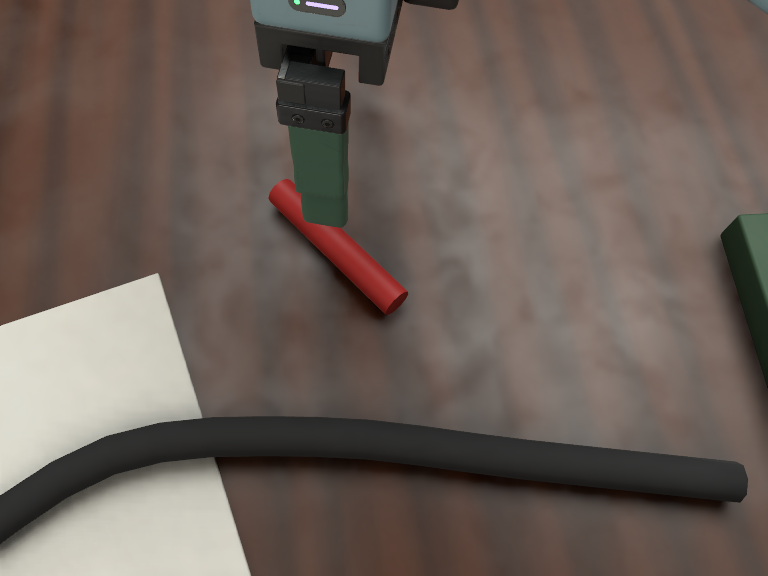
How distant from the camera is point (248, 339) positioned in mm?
342

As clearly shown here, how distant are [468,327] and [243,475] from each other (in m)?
0.130

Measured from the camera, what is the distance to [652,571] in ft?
0.991

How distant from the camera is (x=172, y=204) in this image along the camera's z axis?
374mm

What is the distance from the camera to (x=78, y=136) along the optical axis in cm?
39.1

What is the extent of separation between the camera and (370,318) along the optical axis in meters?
0.349

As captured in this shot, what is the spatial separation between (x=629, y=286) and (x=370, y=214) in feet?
0.465

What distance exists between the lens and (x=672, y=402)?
0.335m

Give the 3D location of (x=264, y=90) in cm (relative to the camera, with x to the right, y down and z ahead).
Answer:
(-7.1, -11.7, 40.8)

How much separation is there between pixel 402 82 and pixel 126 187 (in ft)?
0.559

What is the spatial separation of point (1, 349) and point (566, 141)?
31.9 cm

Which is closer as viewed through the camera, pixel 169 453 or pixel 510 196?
pixel 169 453

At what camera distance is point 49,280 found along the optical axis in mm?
353

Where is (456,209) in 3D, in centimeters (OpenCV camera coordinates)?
(4.0, -4.3, 37.7)

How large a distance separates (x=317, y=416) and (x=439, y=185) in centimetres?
14.5

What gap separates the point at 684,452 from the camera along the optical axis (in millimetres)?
325

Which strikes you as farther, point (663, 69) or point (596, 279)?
point (663, 69)

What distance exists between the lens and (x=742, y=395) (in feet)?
1.106

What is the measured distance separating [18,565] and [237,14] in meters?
0.328

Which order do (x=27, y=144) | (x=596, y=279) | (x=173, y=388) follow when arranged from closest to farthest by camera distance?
(x=173, y=388) → (x=596, y=279) → (x=27, y=144)

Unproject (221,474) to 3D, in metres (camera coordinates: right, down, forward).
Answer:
(-0.074, 0.085, 0.315)

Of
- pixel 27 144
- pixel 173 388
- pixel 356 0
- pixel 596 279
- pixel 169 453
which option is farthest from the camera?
pixel 27 144
